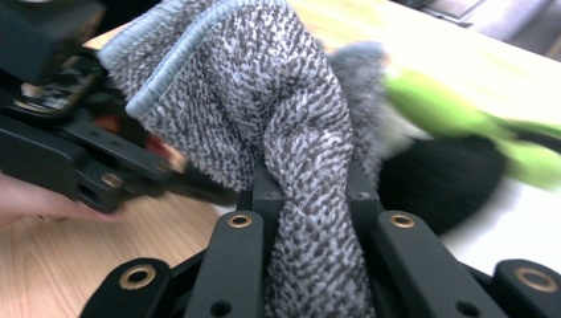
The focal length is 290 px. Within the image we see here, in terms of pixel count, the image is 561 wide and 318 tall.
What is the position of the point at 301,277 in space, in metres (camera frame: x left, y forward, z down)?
(-0.005, 0.067, 0.028)

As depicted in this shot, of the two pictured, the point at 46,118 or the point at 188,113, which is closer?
the point at 188,113

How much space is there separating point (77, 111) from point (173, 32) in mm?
81

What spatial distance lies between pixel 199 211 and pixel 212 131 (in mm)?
143

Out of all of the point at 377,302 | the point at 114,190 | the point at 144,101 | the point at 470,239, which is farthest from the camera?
the point at 470,239

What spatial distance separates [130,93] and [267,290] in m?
0.072

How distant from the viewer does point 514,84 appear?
0.899 ft

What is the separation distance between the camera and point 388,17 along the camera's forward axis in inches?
14.08

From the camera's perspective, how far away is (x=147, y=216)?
222 mm

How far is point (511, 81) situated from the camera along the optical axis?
277mm

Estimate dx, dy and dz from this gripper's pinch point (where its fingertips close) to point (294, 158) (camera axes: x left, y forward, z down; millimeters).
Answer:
(5, -34, -7)

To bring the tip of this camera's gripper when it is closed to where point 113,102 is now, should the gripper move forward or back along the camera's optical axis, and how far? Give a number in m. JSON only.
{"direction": "forward", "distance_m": 0.047}

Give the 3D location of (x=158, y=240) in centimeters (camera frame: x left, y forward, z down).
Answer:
(8.9, 21.0, 6.0)

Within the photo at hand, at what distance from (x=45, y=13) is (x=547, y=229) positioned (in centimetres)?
31.0

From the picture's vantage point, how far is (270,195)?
7.7 centimetres

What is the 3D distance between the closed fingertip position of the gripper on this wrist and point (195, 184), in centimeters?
5.8

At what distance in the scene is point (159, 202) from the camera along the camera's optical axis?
228 millimetres

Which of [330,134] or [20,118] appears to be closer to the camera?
[330,134]

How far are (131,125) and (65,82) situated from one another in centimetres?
4.8

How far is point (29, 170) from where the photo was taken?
11.3cm

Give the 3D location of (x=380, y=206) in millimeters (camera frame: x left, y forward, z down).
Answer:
(-28, 79, 13)

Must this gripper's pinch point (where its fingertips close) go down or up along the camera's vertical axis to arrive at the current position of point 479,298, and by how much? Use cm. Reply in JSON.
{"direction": "down", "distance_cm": 1.7}

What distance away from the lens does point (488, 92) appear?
0.270m

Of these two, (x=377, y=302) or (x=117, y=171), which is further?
(x=117, y=171)

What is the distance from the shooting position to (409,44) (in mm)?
323

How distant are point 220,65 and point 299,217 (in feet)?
0.197

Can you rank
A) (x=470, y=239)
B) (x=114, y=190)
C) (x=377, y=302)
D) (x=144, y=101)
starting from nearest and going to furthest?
(x=377, y=302) < (x=144, y=101) < (x=114, y=190) < (x=470, y=239)
